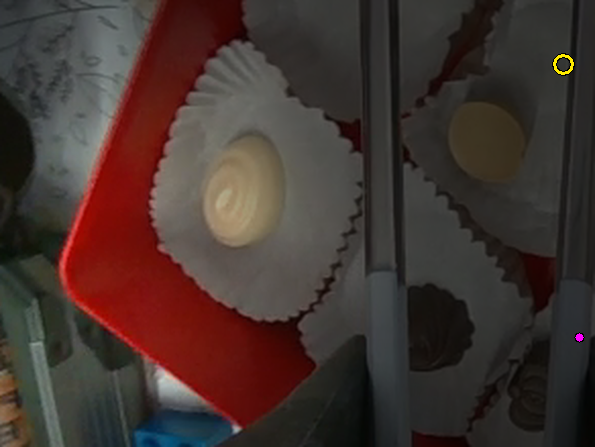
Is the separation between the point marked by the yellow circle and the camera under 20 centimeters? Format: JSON {"estimate": false}
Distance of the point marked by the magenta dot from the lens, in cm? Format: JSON {"estimate_cm": 11.8}
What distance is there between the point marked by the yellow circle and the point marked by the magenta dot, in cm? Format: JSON {"estimate_cm": 14.5}
